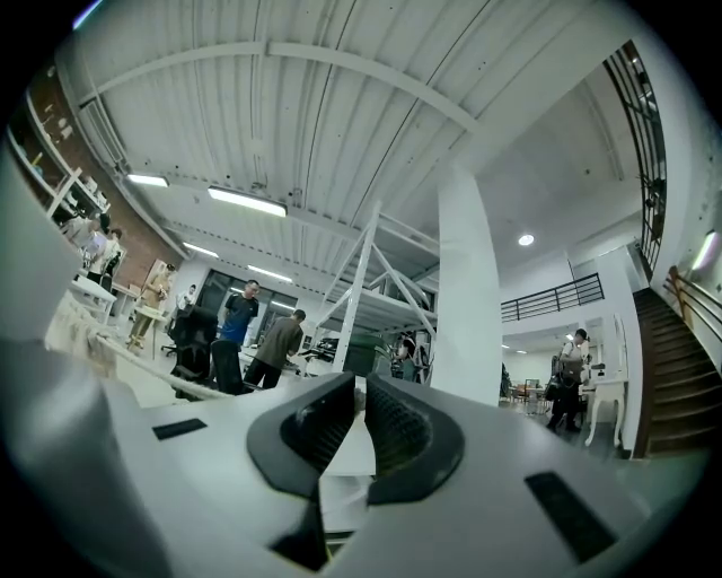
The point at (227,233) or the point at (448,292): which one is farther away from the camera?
The point at (227,233)

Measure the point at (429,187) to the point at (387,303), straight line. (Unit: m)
Approx. 1.34 m

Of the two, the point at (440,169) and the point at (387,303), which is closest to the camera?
The point at (387,303)

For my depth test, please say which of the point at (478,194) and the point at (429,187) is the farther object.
The point at (429,187)

